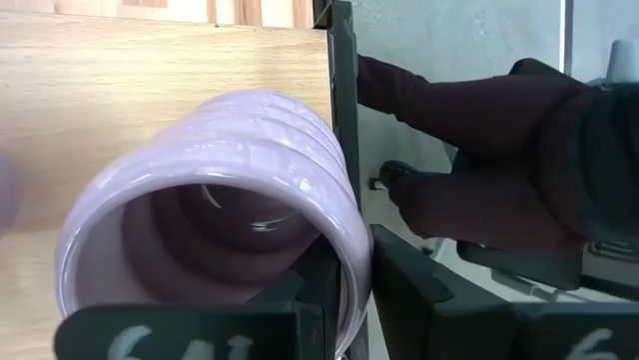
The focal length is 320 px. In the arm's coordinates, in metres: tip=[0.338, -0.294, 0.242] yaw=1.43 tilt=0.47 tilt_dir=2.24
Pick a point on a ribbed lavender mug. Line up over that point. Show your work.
Ribbed lavender mug: at (220, 180)
Where the gripper would land: (287, 211)
Offset right in the picture ≈ -0.043 m
Offset up in the picture ≈ 0.021 m
Picture right, in the arm's axes = (cos(yaw), sin(yaw)) = (cos(1.43), sin(1.43)) = (0.140, 0.990)
Picture up, in the arm's axes = (-sin(yaw), cos(yaw)) = (-0.990, 0.140)
Move = offset right × picture right + offset up × picture up = -0.043 × (0.140, 0.990) + 0.021 × (-0.990, 0.140) = (-0.027, -0.040) m
Target = tip + move = (0.338, -0.294) + (-0.027, -0.040) = (0.311, -0.334) m
Distance to move = √((-0.027)² + (-0.040)²) = 0.048 m
Lined up before the move (within 0.02 m)? 0.048 ≥ 0.02, so no
